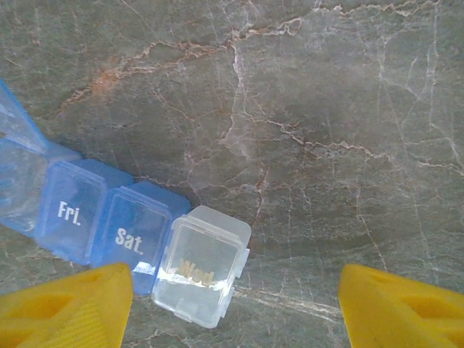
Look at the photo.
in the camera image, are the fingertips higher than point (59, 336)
Yes.
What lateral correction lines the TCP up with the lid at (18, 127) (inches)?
Just about 3.2 inches left.
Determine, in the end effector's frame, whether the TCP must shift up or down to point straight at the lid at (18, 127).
It's up.
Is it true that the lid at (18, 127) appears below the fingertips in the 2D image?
No.
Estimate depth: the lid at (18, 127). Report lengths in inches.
Depth: 4.2 inches.
